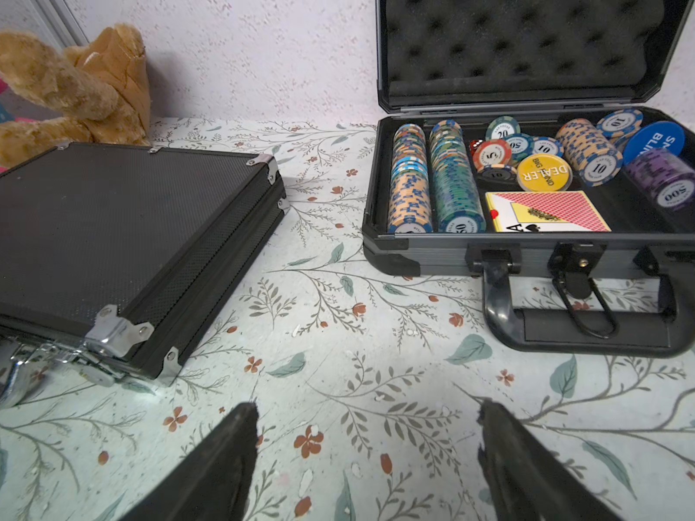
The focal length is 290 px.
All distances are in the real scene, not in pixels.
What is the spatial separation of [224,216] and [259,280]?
2.41 inches

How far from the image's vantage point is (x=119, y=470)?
7.47 inches

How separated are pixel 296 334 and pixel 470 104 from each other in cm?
32.5

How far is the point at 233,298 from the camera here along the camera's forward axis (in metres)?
0.270

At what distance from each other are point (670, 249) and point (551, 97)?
0.234 meters

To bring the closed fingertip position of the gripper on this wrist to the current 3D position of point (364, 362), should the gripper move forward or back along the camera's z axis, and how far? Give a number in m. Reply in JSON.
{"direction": "forward", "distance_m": 0.116}

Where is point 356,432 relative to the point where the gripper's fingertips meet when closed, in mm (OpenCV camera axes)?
(-2, 50, 87)

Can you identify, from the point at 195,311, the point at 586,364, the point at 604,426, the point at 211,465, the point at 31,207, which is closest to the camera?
the point at 211,465

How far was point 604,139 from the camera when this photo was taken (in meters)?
0.285

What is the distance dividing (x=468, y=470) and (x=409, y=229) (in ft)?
0.519

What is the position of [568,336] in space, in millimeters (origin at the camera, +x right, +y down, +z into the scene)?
(147, 47, 184)

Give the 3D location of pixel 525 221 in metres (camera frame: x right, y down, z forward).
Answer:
(0.157, -0.032, 0.244)

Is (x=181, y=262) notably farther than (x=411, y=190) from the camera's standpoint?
No

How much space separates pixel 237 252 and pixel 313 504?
0.189 m

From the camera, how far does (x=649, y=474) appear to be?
5.76 inches

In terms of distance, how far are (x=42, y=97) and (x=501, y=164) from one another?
0.522m

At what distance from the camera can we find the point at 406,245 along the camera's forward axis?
0.730 ft

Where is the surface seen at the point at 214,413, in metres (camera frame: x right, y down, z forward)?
(-0.088, 0.095, 0.204)

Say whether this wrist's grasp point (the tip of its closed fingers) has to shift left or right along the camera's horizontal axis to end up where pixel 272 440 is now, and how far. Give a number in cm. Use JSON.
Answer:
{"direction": "left", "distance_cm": 5.4}

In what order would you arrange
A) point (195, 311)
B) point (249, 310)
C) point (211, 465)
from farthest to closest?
point (249, 310)
point (195, 311)
point (211, 465)

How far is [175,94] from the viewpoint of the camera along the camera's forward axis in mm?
589

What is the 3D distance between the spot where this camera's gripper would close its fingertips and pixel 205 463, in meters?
0.047

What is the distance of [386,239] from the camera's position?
8.72 inches

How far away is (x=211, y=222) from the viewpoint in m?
0.247

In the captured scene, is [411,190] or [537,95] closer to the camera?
[411,190]

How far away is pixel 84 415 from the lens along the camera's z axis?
217mm
